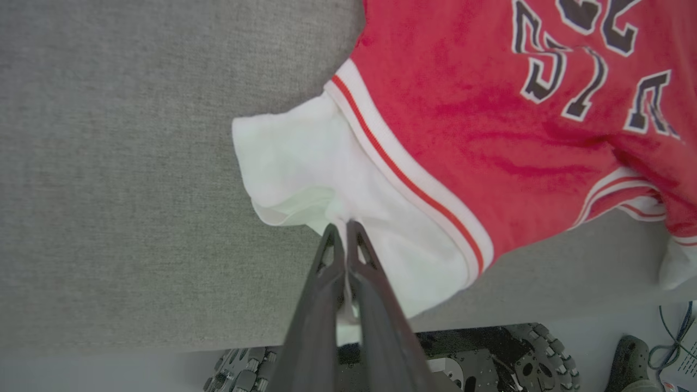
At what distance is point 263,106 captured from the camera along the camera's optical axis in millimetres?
128

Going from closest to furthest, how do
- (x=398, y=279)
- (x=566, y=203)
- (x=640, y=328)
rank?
1. (x=398, y=279)
2. (x=566, y=203)
3. (x=640, y=328)

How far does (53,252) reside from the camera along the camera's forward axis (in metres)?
0.121

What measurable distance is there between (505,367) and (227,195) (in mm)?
571

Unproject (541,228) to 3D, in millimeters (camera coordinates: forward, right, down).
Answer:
(142, 105, 22)

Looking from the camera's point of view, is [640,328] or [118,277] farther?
[640,328]

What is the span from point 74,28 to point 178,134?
63mm

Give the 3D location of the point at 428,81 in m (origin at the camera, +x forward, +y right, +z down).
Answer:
(0.130, 0.039, -0.051)

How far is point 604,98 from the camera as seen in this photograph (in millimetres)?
147

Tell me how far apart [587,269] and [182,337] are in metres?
0.270

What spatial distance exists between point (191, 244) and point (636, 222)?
30.0cm

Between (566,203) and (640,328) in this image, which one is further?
(640,328)

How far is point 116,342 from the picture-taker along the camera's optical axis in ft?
0.438

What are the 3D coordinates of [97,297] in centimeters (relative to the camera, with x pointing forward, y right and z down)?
(12.7, -12.4, 5.5)

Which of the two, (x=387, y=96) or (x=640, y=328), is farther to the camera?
(x=640, y=328)

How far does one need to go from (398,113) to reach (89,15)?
14.4cm

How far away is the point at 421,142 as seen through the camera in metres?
0.128

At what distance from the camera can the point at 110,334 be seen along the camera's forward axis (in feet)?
0.431

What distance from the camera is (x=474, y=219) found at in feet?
0.408

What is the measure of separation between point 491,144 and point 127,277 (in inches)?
7.69

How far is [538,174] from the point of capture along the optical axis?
14.6 cm

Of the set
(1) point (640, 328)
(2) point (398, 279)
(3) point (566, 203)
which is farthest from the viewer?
(1) point (640, 328)

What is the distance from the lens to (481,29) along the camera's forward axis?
13.4 centimetres
